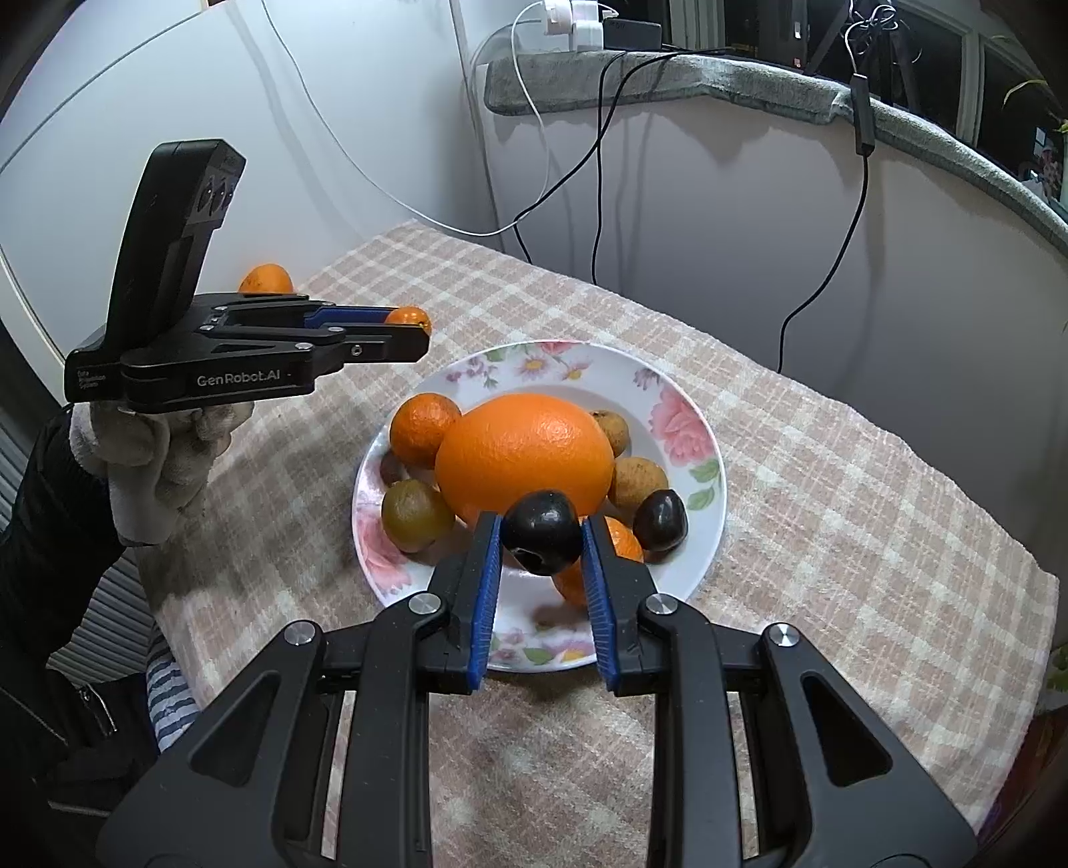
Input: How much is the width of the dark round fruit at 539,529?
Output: 2.1 centimetres
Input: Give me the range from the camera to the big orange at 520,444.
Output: 15.7 centimetres
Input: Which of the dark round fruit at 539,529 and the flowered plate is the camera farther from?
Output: The flowered plate
